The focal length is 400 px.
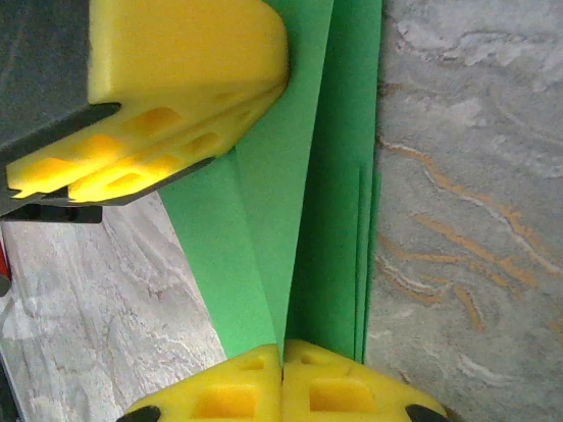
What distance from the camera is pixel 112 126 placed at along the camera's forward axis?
0.072 metres

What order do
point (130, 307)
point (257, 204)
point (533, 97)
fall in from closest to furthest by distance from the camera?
point (533, 97) → point (257, 204) → point (130, 307)

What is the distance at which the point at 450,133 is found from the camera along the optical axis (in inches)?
2.85

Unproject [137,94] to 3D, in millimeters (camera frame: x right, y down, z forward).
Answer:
(-24, -19, 66)

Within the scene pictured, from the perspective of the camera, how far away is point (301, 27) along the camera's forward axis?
0.295 ft

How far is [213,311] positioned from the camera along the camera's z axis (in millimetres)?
122

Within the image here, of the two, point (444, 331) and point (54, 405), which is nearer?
point (444, 331)

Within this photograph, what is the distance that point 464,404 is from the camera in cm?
7.0

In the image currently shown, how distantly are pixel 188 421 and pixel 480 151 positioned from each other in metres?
0.065

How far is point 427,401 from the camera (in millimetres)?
64

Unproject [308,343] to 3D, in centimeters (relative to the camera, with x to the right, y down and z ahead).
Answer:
(0.6, 3.0, 8.9)

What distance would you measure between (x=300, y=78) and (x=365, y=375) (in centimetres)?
6.4

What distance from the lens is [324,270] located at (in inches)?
3.56

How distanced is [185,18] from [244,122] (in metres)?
0.030

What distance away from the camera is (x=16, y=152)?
68mm

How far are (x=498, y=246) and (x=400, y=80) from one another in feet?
0.121

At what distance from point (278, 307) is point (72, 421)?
0.192 meters

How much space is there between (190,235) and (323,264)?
5.5 cm

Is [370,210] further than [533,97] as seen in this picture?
Yes

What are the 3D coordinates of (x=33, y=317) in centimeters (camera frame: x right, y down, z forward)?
(-17.8, 7.6, 28.1)

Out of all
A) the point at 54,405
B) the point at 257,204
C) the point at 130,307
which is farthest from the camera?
the point at 54,405

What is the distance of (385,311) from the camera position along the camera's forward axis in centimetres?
8.1

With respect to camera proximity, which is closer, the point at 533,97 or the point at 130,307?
the point at 533,97
